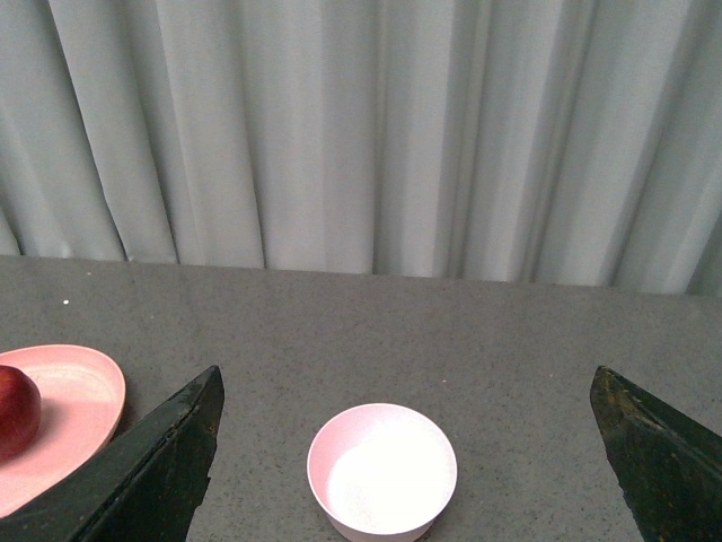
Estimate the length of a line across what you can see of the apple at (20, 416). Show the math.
Real size ≈ 7.8 cm
Edge pixels: (20, 370), (20, 454)
Size in the image = 454 - 370 = 84 px
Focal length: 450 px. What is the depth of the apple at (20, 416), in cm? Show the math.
Distance = focal length · real size / size in the image = 450 · 7.8 / 84 = 41.8 cm
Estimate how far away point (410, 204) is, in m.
0.68
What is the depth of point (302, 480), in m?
0.41
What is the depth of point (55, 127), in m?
0.62
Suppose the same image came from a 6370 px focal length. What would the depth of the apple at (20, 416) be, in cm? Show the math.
Distance = focal length · real size / size in the image = 6370 · 7.8 / 84 = 591.5 cm
